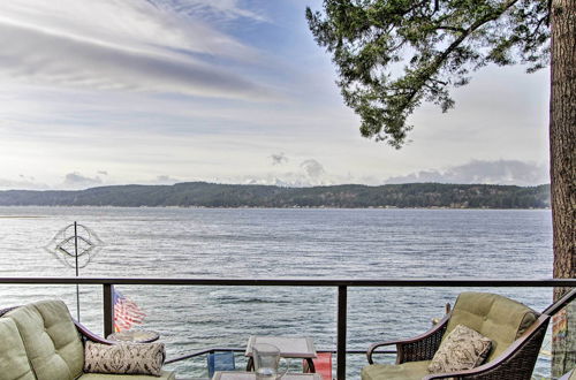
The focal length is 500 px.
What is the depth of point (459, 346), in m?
3.06
